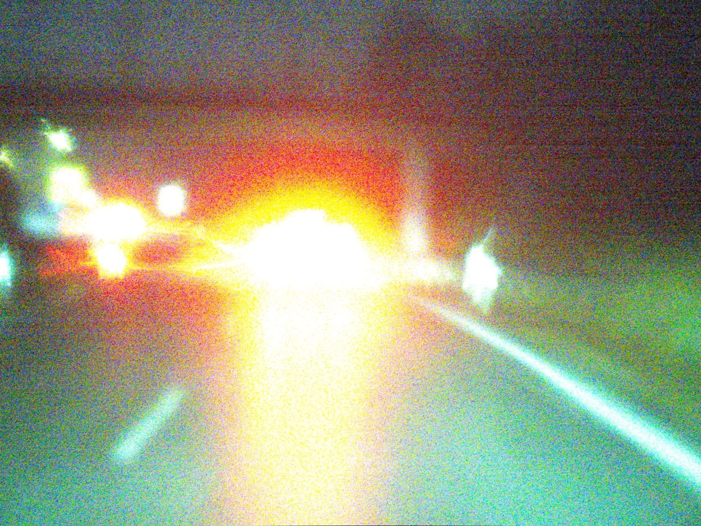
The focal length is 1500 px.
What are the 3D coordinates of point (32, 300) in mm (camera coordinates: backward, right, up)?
(-29498, -6233, -725)

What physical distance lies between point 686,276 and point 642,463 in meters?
17.1

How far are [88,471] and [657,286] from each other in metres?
19.1

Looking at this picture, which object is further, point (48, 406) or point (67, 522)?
point (48, 406)

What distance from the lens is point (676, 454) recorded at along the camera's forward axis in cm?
1046

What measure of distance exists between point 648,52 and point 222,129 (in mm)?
20006

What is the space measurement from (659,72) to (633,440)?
2471cm

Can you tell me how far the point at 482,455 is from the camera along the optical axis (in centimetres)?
1033

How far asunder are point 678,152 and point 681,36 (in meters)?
2.74

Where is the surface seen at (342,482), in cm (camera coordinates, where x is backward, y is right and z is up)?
(-940, -5, -136)

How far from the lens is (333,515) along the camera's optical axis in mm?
8226

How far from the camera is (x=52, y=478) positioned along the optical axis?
9.53 m

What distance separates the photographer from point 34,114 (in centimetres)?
4704

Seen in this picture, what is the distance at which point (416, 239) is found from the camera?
59.9m

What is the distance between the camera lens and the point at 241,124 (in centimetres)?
5153

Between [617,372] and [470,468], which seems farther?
[617,372]

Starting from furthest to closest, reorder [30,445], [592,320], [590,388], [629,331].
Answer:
[592,320] → [629,331] → [590,388] → [30,445]

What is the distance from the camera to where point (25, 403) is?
528 inches

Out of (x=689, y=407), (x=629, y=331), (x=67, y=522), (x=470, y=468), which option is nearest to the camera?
(x=67, y=522)

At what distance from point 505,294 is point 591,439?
62.8 feet

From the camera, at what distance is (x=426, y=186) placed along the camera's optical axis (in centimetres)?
5968

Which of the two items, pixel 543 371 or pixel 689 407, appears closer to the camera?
pixel 689 407

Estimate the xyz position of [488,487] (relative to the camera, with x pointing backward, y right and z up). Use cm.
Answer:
(-915, 84, -136)
